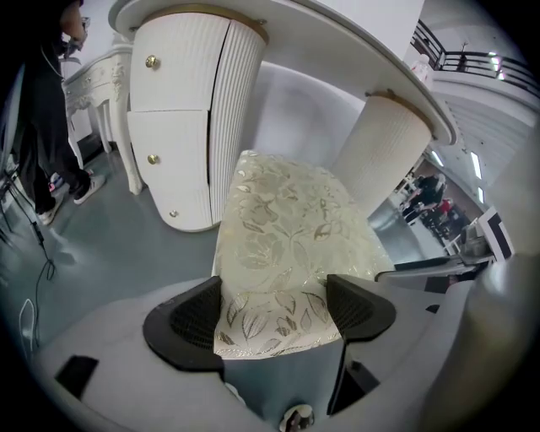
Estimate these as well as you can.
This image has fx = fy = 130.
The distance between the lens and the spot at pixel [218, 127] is 28 cm.
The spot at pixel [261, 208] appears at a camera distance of 12 cm.
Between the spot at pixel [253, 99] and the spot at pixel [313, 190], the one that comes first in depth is the spot at pixel [313, 190].
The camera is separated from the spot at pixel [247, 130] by 70 cm.
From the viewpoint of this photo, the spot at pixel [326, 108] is 58 cm away.
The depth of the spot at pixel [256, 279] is 9 cm.
